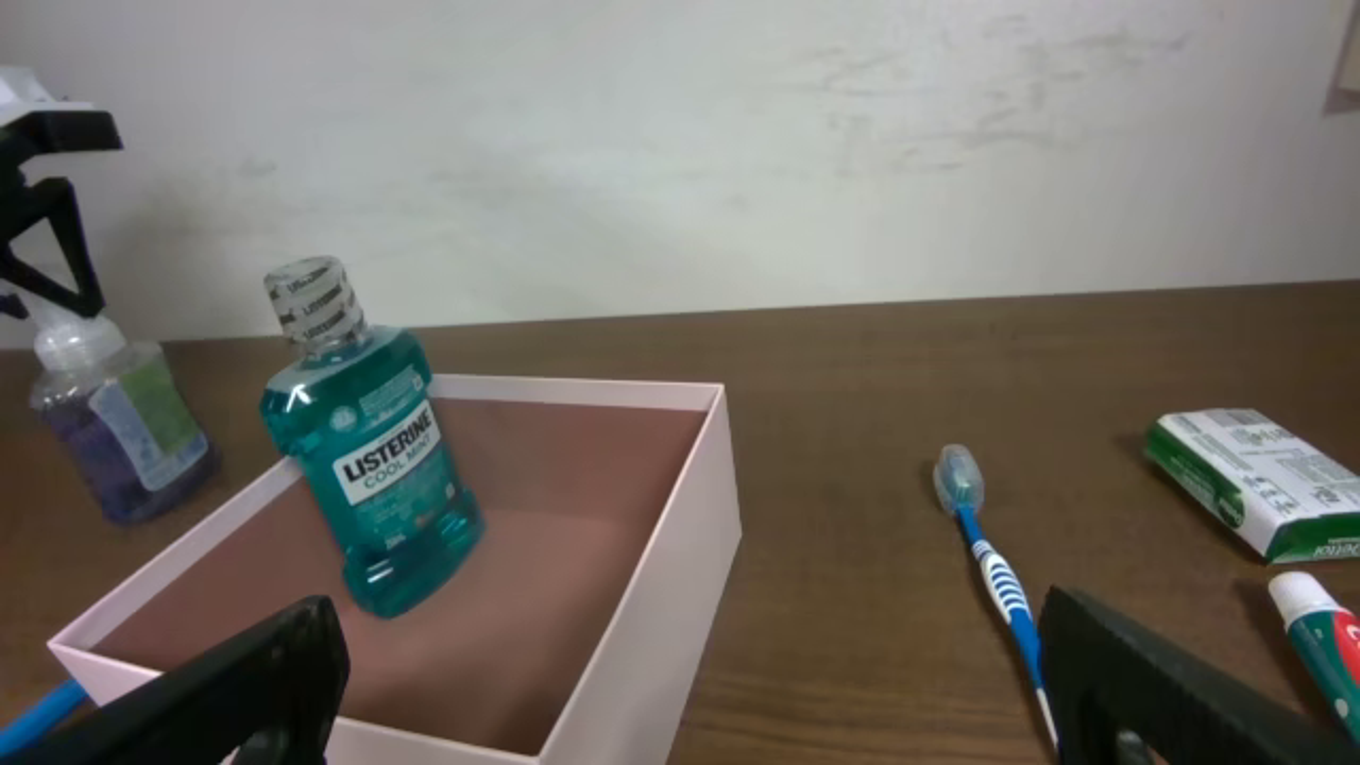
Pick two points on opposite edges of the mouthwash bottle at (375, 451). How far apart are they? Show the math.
Physical size ~ 17.1 cm
Edges: (284, 268), (441, 582)
Apparent size = sqrt((441 - 284)**2 + (582 - 268)**2) = 351 px
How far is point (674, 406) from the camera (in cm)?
33.3
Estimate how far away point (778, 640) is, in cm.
30.6
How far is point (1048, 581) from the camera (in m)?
0.31
